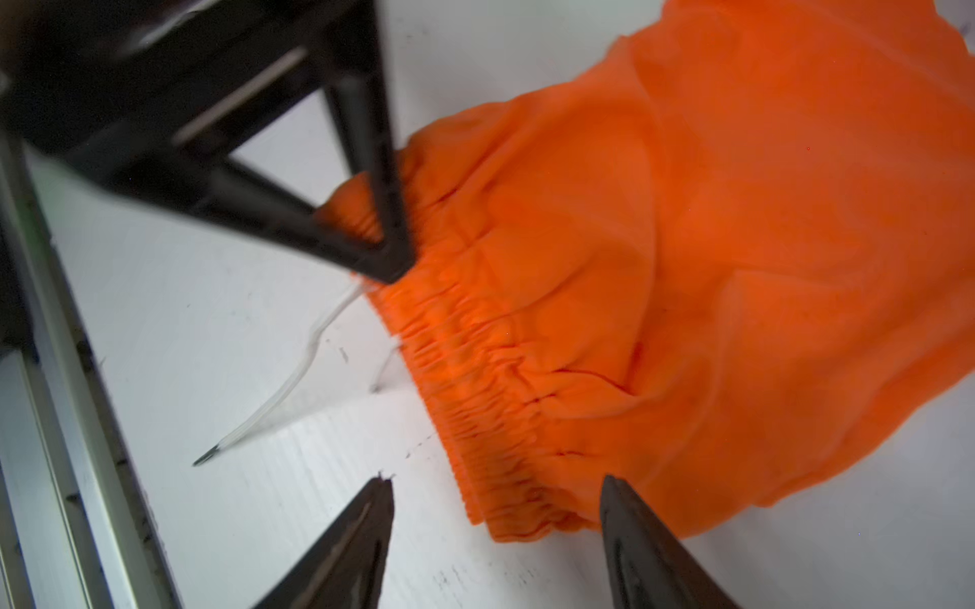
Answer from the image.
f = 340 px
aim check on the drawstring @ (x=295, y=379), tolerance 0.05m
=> No
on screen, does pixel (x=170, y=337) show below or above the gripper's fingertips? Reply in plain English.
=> Pixel (x=170, y=337) appears above the gripper's fingertips in the photo.
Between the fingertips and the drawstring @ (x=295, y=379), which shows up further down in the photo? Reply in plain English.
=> The fingertips are further down in the photo.
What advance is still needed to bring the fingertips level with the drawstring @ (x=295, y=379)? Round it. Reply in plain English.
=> 0.10m along the approach axis.
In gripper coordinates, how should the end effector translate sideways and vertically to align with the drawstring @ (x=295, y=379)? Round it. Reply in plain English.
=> Move the gripper 0.11m left and 0.04m down.
